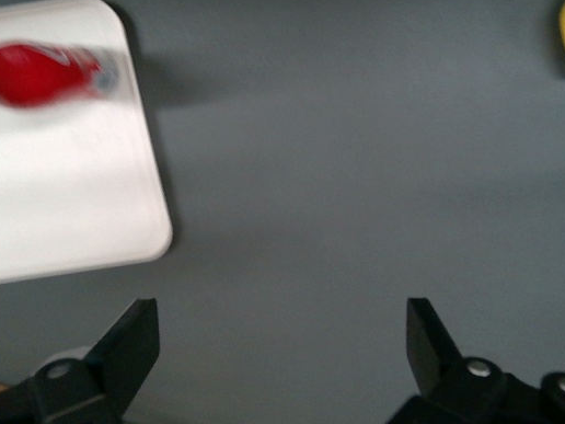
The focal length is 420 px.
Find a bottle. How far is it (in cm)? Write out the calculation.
Pixel: (20, 73)
Edge pixels: (33, 43), (33, 105)
Apparent size = 105 - 43 = 62 px
Real size ~ 4.6 cm
Distance = focal length * real size / apparent size = 420 * 4.6 / 62 = 31.2 cm
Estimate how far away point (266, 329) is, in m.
0.476
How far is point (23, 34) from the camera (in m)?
0.400
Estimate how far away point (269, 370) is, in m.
0.488
